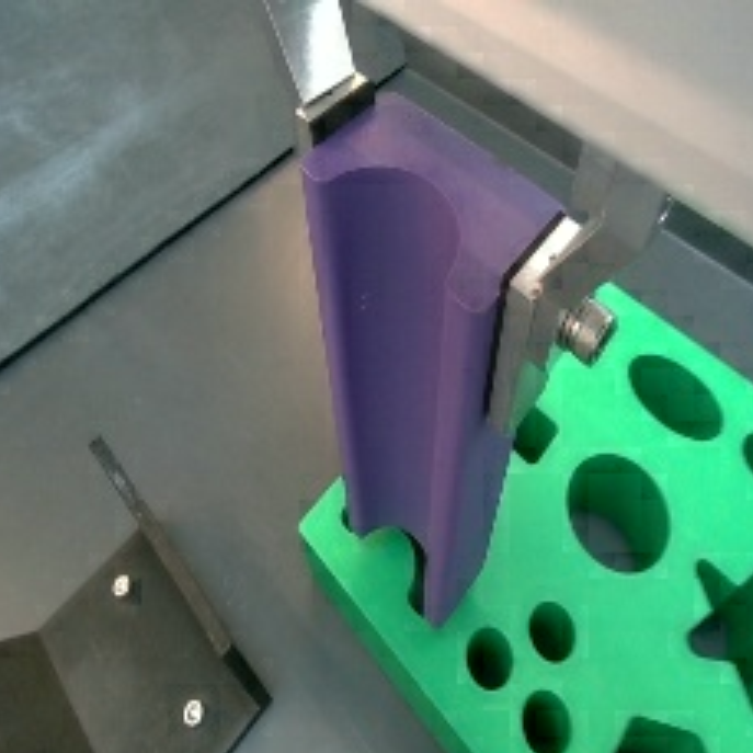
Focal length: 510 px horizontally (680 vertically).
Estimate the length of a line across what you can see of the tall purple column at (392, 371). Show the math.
Physical size ≈ 14.1 cm
Edge pixels: (358, 532), (444, 127)
Apparent size = √((444 - 358)² + (532 - 127)²) = 414 px
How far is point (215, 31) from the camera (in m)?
0.448
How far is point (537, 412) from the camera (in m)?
0.295
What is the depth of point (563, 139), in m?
0.481
